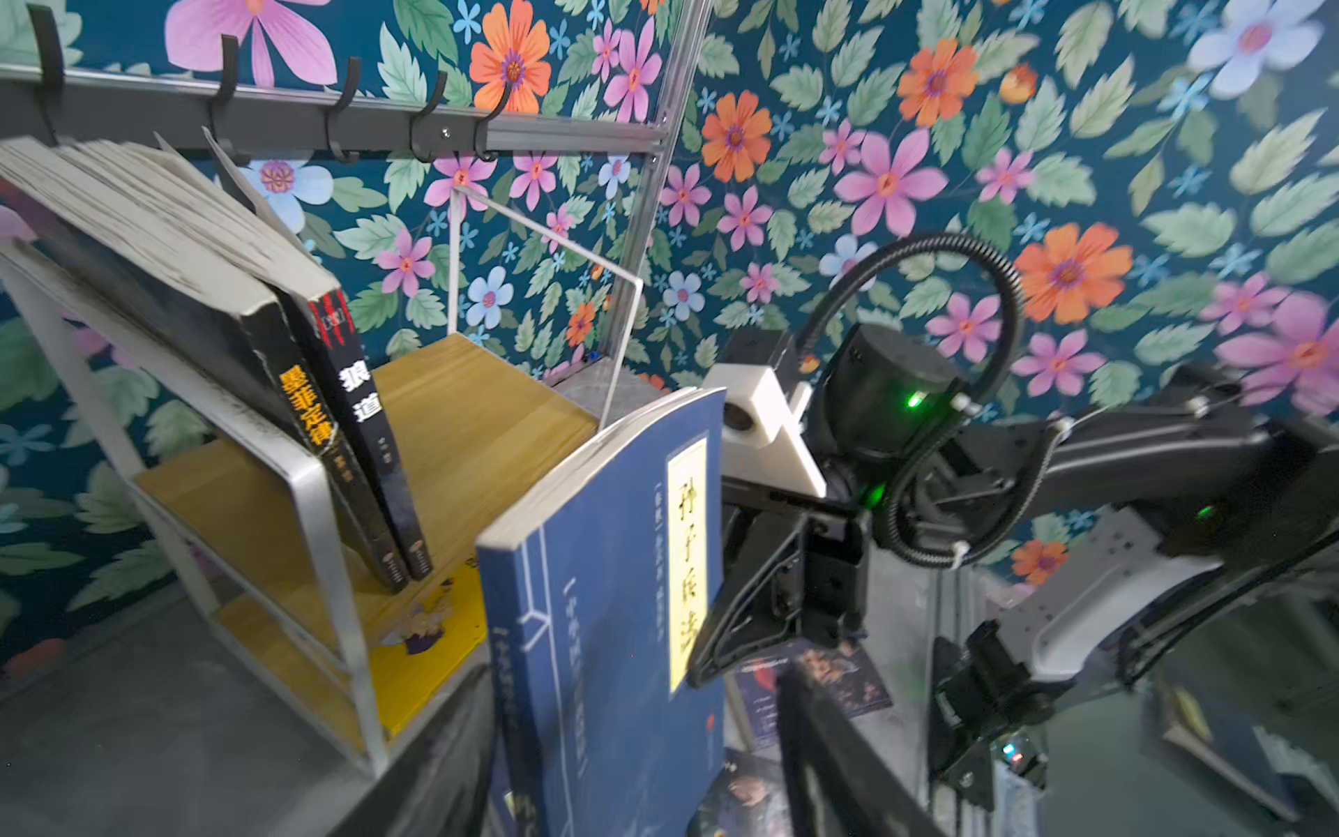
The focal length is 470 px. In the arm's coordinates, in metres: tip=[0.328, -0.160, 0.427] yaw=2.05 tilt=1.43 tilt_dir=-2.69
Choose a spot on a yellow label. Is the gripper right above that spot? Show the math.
Yellow label: pixel (685, 480)
Going straight down, the gripper lands at: (593, 796)
Gap right in the picture ≈ 0.019 m
Gap up in the picture ≈ 0.075 m
Picture right, in the arm's axes = (cos(yaw), sin(yaw)) = (cos(2.05), sin(2.05)) = (-0.461, 0.887)
Picture up, in the arm's axes = (-sin(yaw), cos(yaw)) = (-0.887, -0.461)
Move = gap right × picture right + gap up × picture up = 0.019 × (-0.461, 0.887) + 0.075 × (-0.887, -0.461) = (-0.075, -0.018) m
New position = tip + move = (0.328, -0.160) + (-0.075, -0.018) = (0.253, -0.178) m
Length of the move = √((-0.075)² + (-0.018)²) = 0.077 m
Lined up (within 0.02 m)? 0.077 ≥ 0.02, so no
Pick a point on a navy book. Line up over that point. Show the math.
Navy book: pixel (602, 556)
Going straight down, the gripper lands at: (593, 796)
Gap right in the picture ≈ -0.010 m
Gap up in the picture ≈ 0.030 m
Picture right, in the arm's axes = (cos(yaw), sin(yaw)) = (cos(2.05), sin(2.05)) = (-0.461, 0.887)
Picture up, in the arm's axes = (-sin(yaw), cos(yaw)) = (-0.887, -0.461)
Move = gap right × picture right + gap up × picture up = -0.010 × (-0.461, 0.887) + 0.030 × (-0.887, -0.461) = (-0.022, -0.023) m
New position = tip + move = (0.328, -0.160) + (-0.022, -0.023) = (0.306, -0.183) m
Length of the move = √((-0.022)² + (-0.023)²) = 0.032 m
Lined up before moving (within 0.02 m)? 0.032 ≥ 0.02, so no
